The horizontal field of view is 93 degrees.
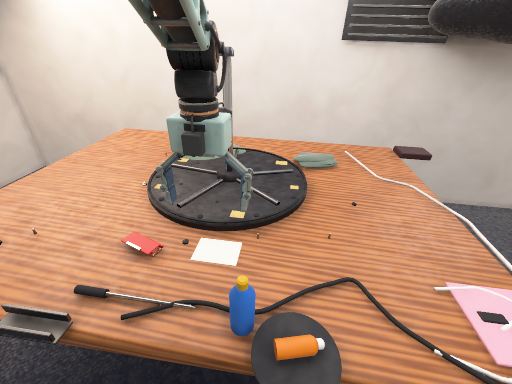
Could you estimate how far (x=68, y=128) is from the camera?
258.5 cm

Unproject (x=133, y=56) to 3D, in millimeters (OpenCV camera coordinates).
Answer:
(-1071, -1185, 2139)

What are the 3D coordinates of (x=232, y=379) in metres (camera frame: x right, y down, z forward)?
(-0.106, 0.848, 1.106)

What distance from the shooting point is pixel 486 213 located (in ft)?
7.59

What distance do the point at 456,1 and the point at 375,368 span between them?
6.905 feet

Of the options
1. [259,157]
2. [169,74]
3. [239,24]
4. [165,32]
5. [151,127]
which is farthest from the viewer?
[151,127]

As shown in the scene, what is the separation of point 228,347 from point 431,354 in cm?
43.7

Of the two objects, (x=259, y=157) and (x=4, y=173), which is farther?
(x=4, y=173)

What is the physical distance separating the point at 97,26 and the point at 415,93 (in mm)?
2703

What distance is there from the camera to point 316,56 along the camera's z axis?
6.436 feet

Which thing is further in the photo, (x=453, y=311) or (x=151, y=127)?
(x=151, y=127)

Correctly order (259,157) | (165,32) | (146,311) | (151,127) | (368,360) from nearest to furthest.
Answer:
(165,32), (368,360), (146,311), (259,157), (151,127)

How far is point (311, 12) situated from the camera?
1823 mm

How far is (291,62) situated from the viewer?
2006 millimetres

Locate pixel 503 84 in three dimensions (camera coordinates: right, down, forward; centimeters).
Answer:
(191.7, -83.3, 189.5)

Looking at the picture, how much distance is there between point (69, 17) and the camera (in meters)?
2.05

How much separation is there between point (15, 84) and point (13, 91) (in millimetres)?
89

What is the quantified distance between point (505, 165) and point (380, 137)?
1.15 m

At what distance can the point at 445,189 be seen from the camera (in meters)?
2.39

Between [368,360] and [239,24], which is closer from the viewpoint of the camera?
[368,360]

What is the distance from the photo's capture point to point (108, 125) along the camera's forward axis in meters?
2.51

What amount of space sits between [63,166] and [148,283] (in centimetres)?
97.3

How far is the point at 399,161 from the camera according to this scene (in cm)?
143.2
